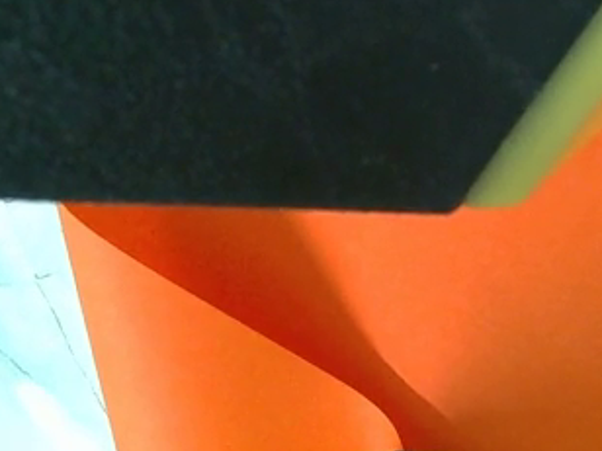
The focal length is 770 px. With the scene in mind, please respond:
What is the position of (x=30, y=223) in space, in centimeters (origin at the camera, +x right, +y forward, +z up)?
(-4.5, 13.7, 0.0)

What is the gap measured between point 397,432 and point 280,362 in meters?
0.02

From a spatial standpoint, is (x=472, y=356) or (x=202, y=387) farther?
(x=202, y=387)

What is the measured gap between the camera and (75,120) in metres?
0.04

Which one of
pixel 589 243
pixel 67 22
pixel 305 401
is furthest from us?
pixel 305 401

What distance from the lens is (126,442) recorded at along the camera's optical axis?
0.12 metres

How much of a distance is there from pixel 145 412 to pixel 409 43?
3.58 inches

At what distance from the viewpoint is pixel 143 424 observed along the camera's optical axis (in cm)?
11.9

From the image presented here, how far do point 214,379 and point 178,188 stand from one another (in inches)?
2.92

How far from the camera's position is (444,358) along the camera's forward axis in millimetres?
94

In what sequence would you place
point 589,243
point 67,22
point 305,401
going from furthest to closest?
point 305,401
point 589,243
point 67,22

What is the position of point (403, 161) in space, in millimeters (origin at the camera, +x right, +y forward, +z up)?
(6, 44, 4)

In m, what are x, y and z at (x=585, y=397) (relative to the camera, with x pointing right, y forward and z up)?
(0.033, 0.085, -0.020)

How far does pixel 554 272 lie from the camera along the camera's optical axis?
0.09 m

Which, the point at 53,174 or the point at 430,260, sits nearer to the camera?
the point at 53,174

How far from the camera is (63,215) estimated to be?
0.417 ft

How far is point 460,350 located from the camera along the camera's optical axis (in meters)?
0.09

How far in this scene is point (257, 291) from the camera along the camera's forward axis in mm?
107

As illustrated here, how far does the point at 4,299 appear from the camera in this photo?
0.14m

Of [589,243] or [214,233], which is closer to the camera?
[589,243]

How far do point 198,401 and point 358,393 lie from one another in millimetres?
25
